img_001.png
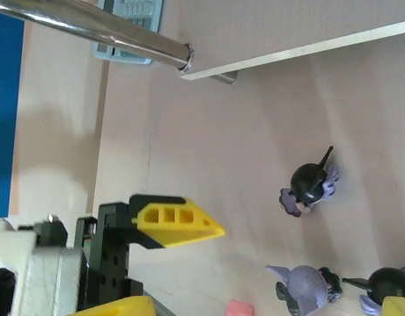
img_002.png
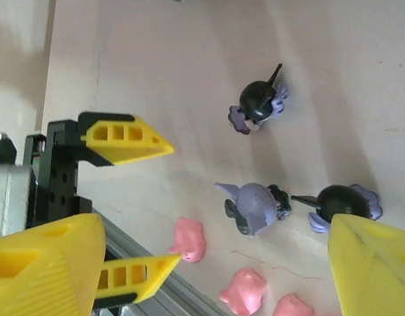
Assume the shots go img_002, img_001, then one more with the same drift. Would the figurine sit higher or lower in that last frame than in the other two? lower
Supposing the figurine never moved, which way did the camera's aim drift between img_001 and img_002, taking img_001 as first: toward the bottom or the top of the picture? the bottom
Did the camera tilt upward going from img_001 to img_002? no
